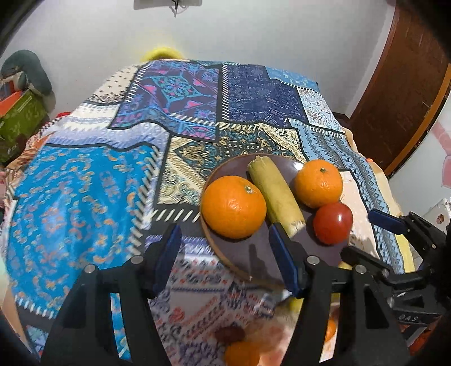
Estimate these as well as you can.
Prompt: If the camera were level and pointing due south, would the red tomato at column 332, row 221 be toward the west or east?
1) west
2) east
Response: 1) west

Prompt: Sweeping your eyes across this photo in one direction, from which side, left or right, should you start so that the red tomato at column 332, row 221 is seen before the mandarin at column 232, row 203?
1) right
2) left
Response: 1) right

